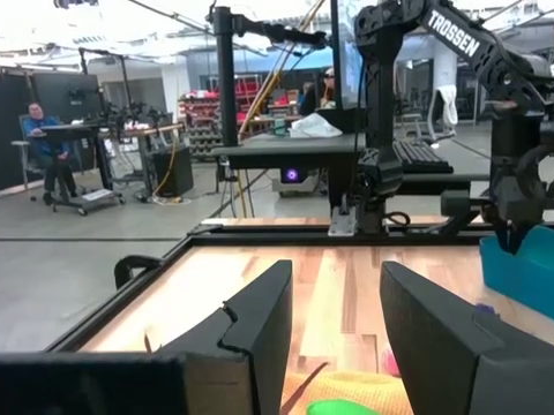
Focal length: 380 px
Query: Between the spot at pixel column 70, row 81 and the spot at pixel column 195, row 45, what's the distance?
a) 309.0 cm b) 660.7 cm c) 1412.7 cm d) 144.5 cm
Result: d)
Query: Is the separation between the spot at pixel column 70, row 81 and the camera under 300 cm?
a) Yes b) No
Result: b)
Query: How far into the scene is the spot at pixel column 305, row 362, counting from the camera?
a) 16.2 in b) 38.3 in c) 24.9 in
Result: a)
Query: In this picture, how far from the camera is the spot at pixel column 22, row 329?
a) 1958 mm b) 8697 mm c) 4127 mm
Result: a)
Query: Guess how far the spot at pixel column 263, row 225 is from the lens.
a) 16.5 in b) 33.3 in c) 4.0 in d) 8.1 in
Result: b)
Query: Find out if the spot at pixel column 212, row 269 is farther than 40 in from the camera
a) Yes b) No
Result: b)
